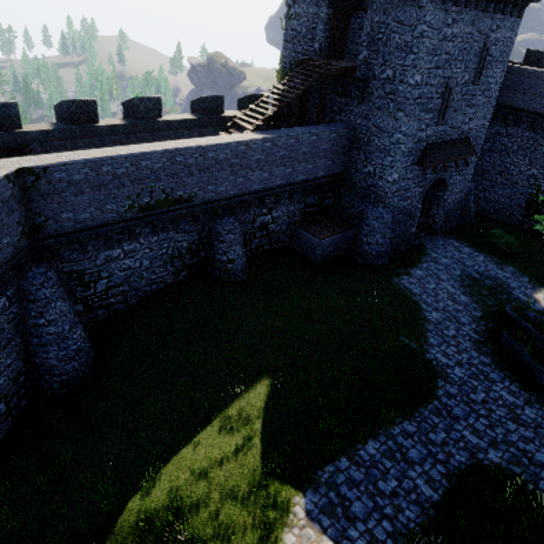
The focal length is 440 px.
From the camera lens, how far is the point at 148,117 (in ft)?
68.5

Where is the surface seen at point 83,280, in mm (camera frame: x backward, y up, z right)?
(-18352, -303, -7601)

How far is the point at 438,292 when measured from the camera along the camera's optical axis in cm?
2250

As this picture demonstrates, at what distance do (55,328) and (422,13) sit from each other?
66.9ft

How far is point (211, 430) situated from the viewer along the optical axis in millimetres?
15017

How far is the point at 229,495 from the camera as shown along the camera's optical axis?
12952 mm

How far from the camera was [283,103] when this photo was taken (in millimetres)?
21373

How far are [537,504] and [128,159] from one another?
17308 mm

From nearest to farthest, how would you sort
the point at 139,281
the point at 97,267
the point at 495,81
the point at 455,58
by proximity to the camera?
the point at 97,267 < the point at 139,281 < the point at 455,58 < the point at 495,81

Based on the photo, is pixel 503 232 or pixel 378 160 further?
pixel 503 232

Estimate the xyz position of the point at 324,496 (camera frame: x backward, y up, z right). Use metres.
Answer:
(-12.71, -6.40, 1.53)

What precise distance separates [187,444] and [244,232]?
37.3 feet

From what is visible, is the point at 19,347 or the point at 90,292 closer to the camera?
the point at 19,347

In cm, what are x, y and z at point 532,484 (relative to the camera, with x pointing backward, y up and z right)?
(-1279, -626, 772)

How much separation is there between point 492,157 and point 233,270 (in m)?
23.0

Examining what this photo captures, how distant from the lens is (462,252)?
26844mm

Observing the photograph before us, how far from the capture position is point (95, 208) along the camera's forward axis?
1674 cm

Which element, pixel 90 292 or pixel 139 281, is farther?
pixel 139 281

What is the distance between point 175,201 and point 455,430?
13875 mm

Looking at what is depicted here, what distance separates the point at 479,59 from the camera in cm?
2332

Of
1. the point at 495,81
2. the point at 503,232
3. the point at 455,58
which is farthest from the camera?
the point at 503,232

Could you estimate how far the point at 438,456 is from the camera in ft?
46.0

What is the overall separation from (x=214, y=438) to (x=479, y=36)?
23338mm
